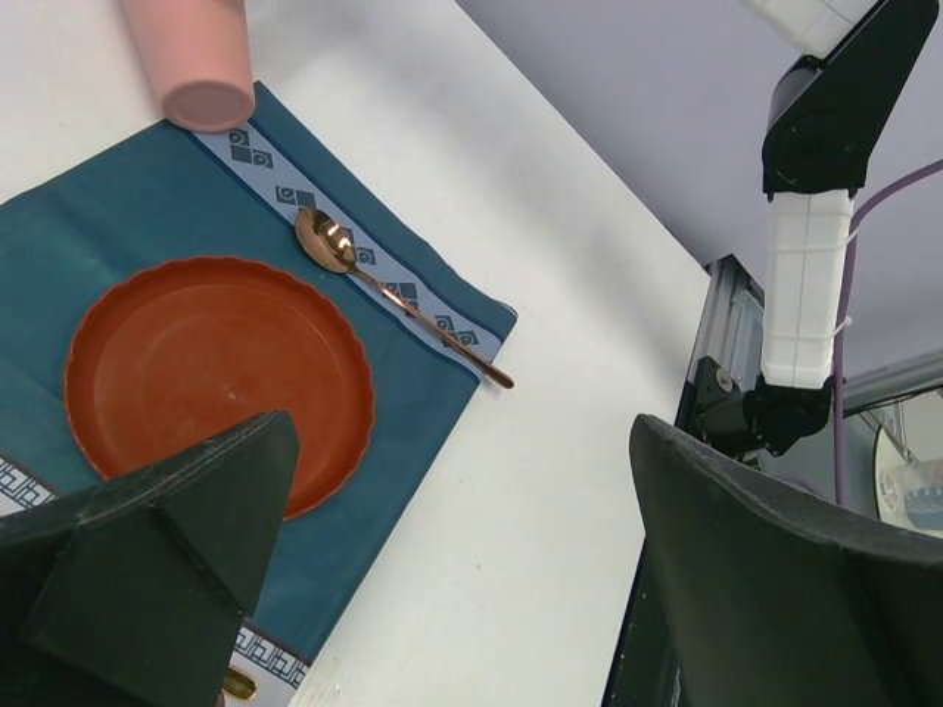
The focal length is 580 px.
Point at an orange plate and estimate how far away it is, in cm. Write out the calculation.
Location: (198, 345)
Edge pixels: (72, 346), (371, 412)
Apparent size = sqrt((371 - 72)**2 + (412 - 346)**2) = 306 px
Real size ~ 17.7 cm
Distance = focal length * real size / apparent size = 580 * 17.7 / 306 = 33.5 cm
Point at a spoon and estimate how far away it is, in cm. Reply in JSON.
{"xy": [326, 242], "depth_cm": 42.3}
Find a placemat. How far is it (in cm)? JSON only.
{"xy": [171, 195], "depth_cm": 38.7}
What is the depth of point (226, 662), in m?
0.11
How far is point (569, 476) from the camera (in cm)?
50.1
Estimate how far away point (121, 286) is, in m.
0.33
